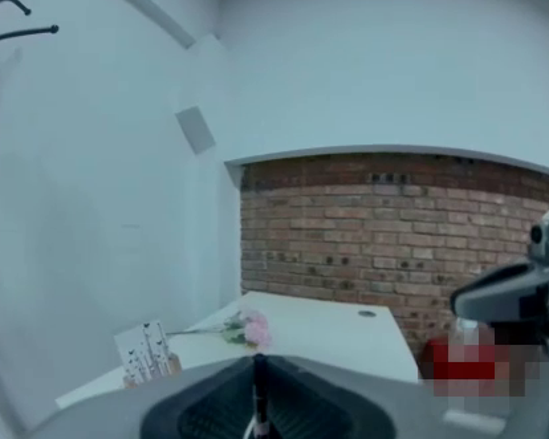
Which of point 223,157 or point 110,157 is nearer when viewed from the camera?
point 110,157

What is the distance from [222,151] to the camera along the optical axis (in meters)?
0.993

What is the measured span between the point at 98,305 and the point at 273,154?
0.952 m

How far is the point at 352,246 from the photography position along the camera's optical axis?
930 millimetres

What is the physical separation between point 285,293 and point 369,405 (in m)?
1.023

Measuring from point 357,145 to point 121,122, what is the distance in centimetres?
93.8

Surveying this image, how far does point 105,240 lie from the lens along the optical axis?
1.776 feet

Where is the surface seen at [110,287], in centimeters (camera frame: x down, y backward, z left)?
(21.7, -53.2, 57.1)

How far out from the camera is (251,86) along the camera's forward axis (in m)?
0.983

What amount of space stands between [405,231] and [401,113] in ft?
1.708

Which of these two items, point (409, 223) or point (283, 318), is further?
point (409, 223)

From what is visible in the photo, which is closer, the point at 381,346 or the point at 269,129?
the point at 381,346

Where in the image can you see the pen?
(260, 414)

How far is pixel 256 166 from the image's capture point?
1.121 meters

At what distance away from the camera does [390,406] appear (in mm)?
39

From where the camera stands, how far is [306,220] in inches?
39.76

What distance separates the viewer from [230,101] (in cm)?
101.6

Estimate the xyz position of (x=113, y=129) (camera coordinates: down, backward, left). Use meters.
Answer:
(-0.357, -0.583, 0.571)
